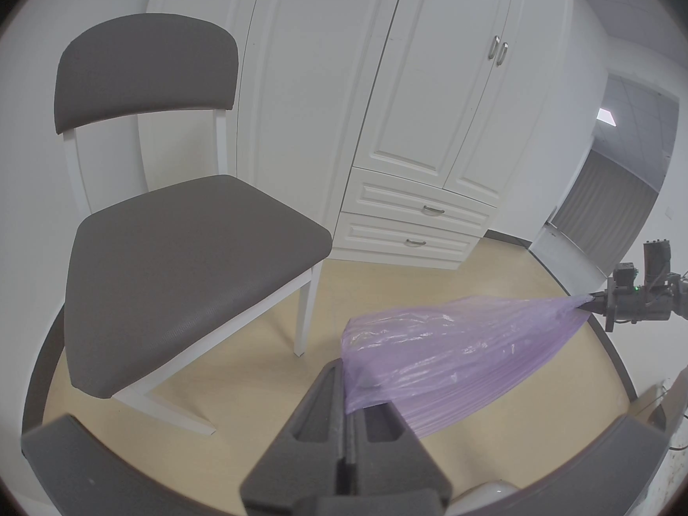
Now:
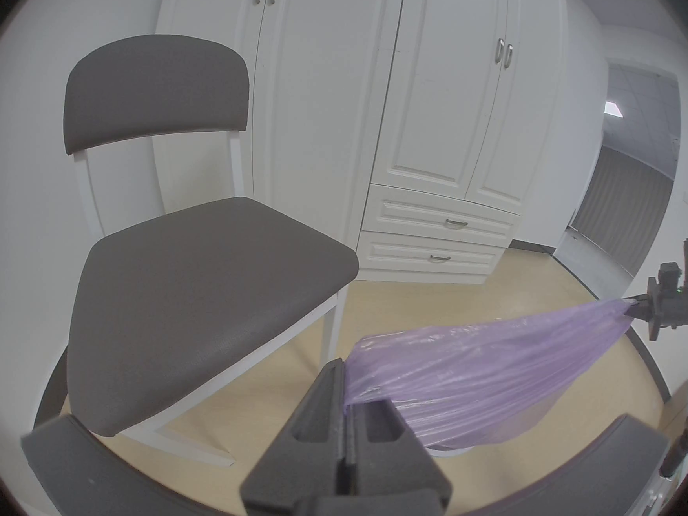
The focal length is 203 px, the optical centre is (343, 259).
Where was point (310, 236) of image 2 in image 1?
[288, 215]
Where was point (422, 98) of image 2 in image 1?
[409, 87]
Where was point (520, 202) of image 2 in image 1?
[498, 195]
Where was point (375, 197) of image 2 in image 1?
[356, 180]
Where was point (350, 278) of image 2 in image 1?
[324, 254]
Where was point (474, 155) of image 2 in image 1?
[456, 146]
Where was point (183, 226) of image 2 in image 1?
[168, 203]
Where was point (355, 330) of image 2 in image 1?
[330, 307]
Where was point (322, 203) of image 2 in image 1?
[304, 183]
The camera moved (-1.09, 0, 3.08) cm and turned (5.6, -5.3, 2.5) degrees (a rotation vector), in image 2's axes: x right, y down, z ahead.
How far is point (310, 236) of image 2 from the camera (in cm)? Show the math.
In image 1: (288, 215)
Lens distortion: small
With the camera's turn undone = (288, 215) rotated by (-5.6, 5.3, -2.5) degrees = (307, 238)
Shift in x = 307 - 310 = -3 px, too small to triangulate
Estimated depth ≈ 33.2 cm
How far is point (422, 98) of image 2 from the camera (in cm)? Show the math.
In image 1: (409, 87)
Lens distortion: too large to triangulate
Estimated depth ≈ 51.6 cm
